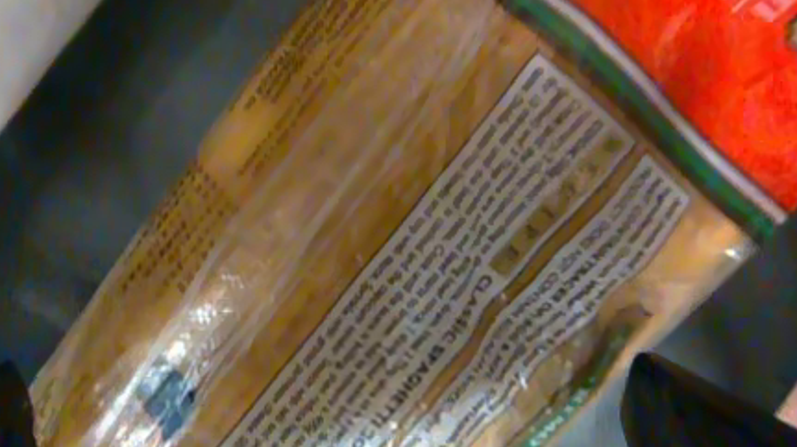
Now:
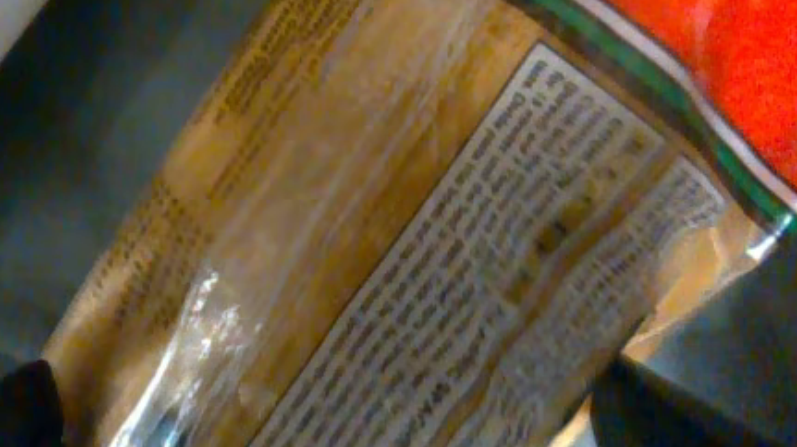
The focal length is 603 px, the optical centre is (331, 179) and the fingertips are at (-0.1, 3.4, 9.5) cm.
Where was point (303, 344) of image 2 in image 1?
[318, 305]
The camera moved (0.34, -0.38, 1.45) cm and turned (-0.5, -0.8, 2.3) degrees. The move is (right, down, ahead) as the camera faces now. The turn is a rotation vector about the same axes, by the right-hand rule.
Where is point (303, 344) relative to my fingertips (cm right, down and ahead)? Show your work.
In image 1: (318, 305)
Lens distortion: small
Without the rotation = (318, 305) rotated by (0.5, 0.8, -2.3) degrees = (331, 300)
Shift in y = 300 − 344 = -44 px
Pixels from centre = 300 − 179 = 121 px
Depth = (focal length × move down − pixels from centre × move ahead) ÷ shift = (603 × (-0.38) − 121 × 1.45) ÷ (-44) = (-229.14 − 175.45) ÷ (-44) = -404.59 ÷ (-44) = 9.2 cm
Right of the camera = (x − centre x) × depth ÷ focal length = (303 − 331) × 9.2 ÷ 603 = -0.4 cm
Down from the camera = (y − centre y) × depth ÷ focal length = (344 − 179) × 9.2 ÷ 603 = 2.5 cm
Offset = (right, down, depth) − fingertips = (-0.4, 2.5, 9.2) − (-0.1, 3.4, 9.5) = (-0.3, -0.9, -0.3) cm
Between the fingers? yes
